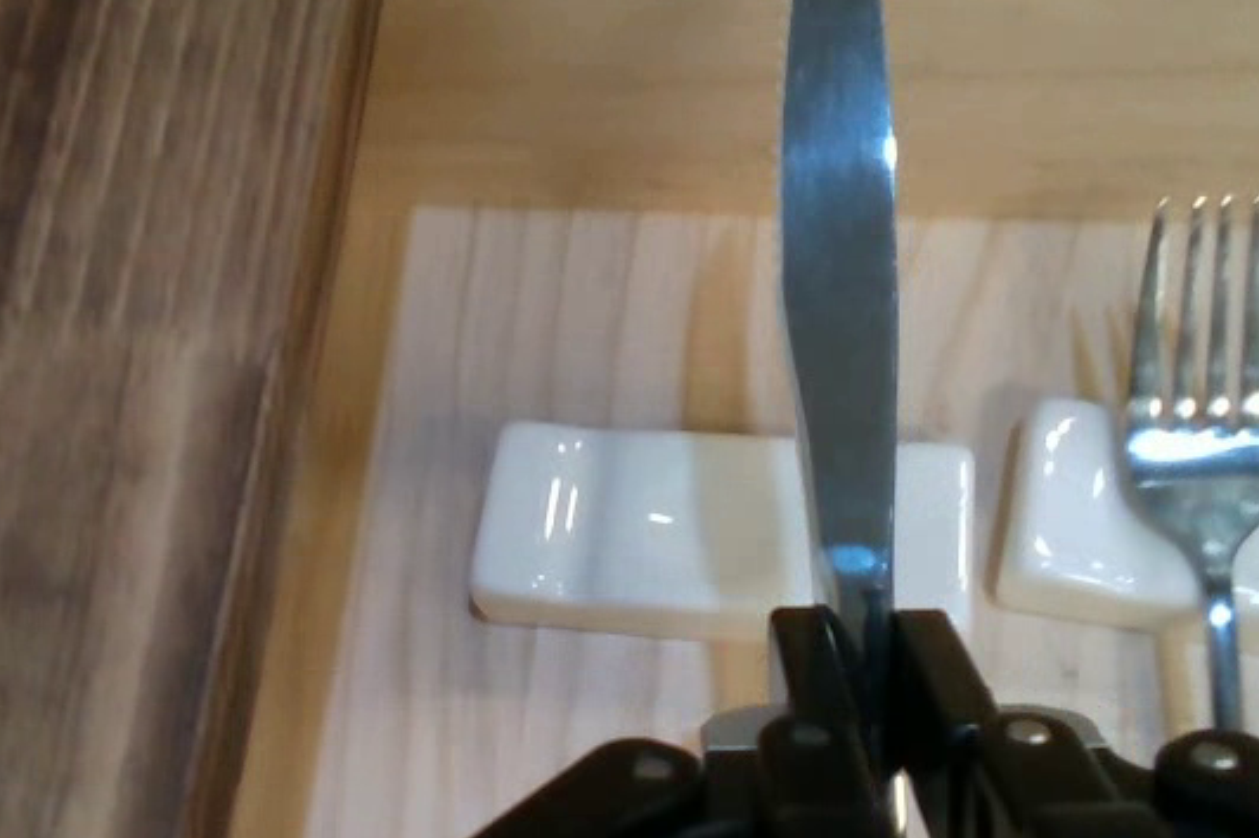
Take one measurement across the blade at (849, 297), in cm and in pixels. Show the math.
Physical span ≈ 1.3 cm
Edges: (784, 297), (895, 297)
Apparent span = 895 - 784 = 111 px
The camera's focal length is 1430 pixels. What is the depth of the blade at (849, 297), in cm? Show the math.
Distance from the camera = focal length · physical span / apparent span = 1430 · 1.3 / 111 = 16.7 cm
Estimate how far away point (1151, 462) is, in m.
0.282
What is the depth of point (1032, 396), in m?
0.316
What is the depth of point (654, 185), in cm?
33.4
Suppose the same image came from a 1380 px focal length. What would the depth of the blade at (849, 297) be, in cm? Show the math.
Distance from the camera = focal length · physical span / apparent span = 1380 · 1.3 / 111 = 16.2 cm
